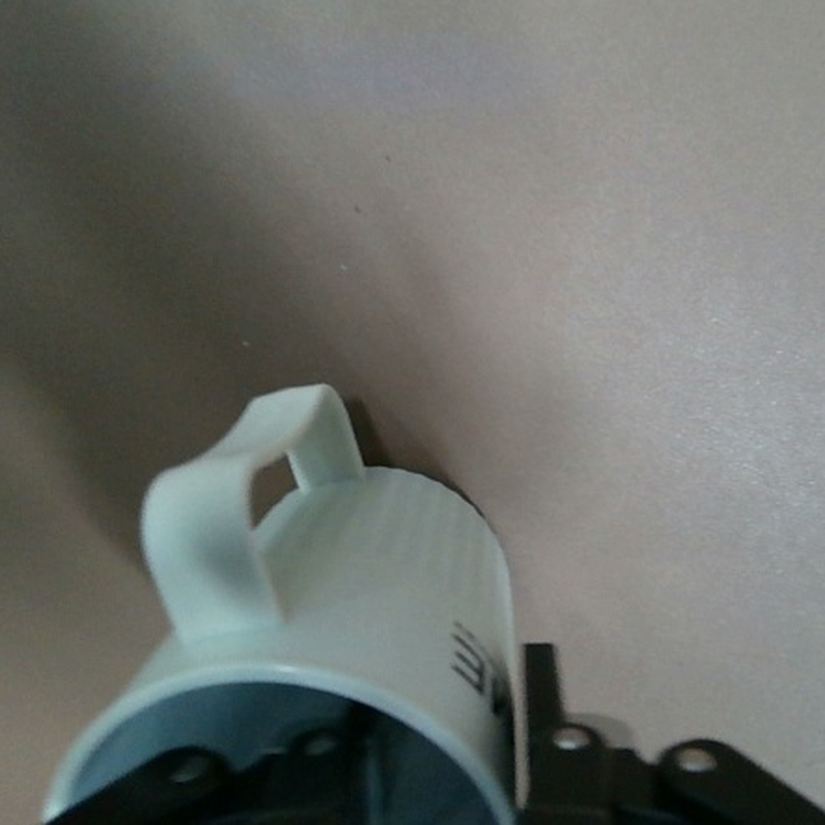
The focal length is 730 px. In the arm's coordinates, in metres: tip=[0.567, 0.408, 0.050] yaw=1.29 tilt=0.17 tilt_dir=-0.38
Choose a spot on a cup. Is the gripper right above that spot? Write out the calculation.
Cup: at (333, 622)
Going straight down, the gripper lands at: (475, 578)
Gap right in the picture ≈ -0.019 m
Gap up in the picture ≈ 0.035 m, after correcting for the viewing angle (in raw pixels, the point is below the landing spot)
Picture right, in the arm's axes = (cos(yaw), sin(yaw)) = (cos(1.29), sin(1.29)) = (0.277, 0.961)
Picture up, in the arm's axes = (-sin(yaw), cos(yaw)) = (-0.961, 0.277)
Move = gap right · picture right + gap up · picture up = -0.019 · (0.277, 0.961) + 0.035 · (-0.961, 0.277) = (-0.039, -0.009) m
Goal = tip + move = (0.567, 0.408) + (-0.039, -0.009) = (0.528, 0.399) m
Length of the move = √((-0.039)² + (-0.009)²) = 0.040 m
Lined up (within 0.02 m)? 0.040 ≥ 0.02, so no
